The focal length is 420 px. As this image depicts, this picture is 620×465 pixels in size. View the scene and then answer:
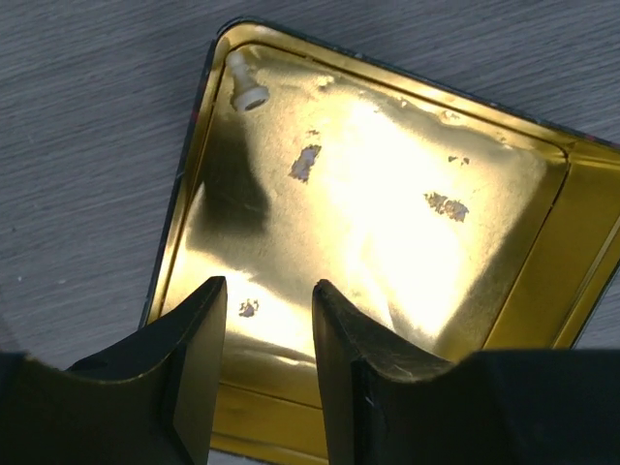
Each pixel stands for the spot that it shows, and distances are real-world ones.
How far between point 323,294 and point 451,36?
0.140 metres

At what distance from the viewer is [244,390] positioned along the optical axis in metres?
0.214

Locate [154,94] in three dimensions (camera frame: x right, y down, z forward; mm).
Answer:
(-71, -63, 185)

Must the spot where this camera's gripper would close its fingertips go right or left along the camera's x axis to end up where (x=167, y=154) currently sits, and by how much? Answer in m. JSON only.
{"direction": "left", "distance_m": 0.052}

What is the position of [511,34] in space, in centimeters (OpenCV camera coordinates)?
(9.0, -8.9, 19.5)

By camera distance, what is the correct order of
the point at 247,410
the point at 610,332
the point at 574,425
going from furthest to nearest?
the point at 610,332 > the point at 247,410 > the point at 574,425

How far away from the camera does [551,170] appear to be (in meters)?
0.207

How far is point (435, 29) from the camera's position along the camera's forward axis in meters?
0.191

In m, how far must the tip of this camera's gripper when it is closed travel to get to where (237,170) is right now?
0.069

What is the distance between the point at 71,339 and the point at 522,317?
0.232 metres

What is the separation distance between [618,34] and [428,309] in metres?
0.152

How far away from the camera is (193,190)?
0.640ft

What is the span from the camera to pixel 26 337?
0.209 m

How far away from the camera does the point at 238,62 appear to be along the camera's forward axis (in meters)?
0.181

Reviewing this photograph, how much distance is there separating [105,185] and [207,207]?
5.1 cm

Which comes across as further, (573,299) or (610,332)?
(610,332)

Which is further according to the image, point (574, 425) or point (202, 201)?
point (202, 201)

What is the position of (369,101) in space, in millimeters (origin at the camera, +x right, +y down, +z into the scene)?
(26, -59, 192)

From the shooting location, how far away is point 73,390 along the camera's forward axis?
0.135ft

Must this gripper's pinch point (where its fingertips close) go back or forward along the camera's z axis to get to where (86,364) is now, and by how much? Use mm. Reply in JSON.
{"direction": "back", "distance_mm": 77}

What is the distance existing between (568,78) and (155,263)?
214 millimetres

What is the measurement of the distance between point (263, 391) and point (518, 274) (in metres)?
0.144

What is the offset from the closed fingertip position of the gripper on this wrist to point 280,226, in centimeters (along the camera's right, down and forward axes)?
(0.1, -2.3, 5.5)

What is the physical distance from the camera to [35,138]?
18.4 centimetres

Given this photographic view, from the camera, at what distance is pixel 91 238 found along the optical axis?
19.9 cm

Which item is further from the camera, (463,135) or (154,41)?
(463,135)

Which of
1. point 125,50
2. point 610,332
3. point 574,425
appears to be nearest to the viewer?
point 574,425
